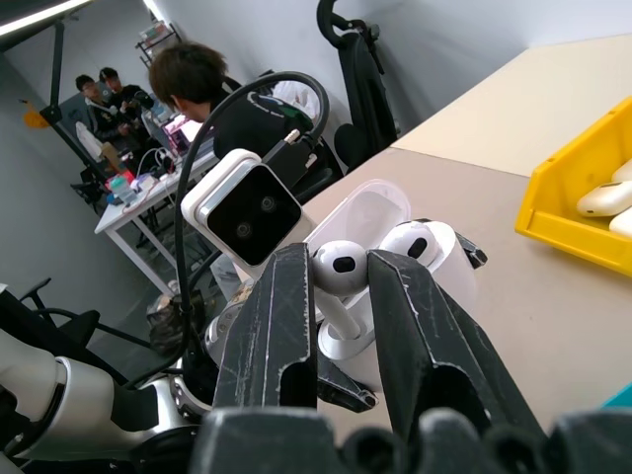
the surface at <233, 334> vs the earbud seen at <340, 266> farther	The earbud seen at <340, 266>
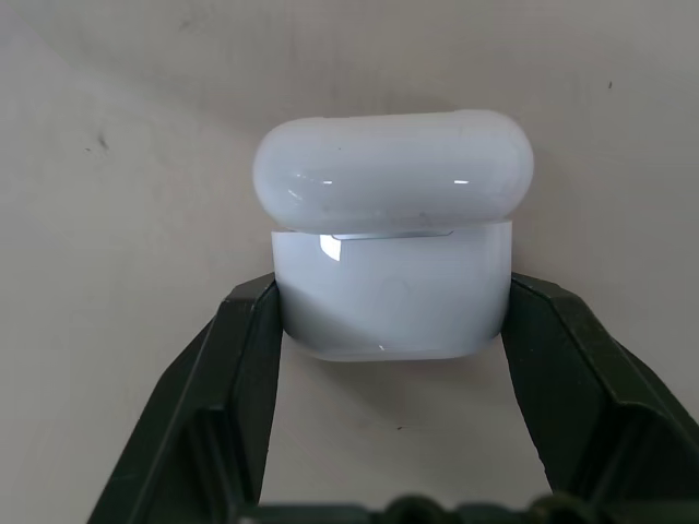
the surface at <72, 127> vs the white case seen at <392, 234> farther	The surface at <72, 127>
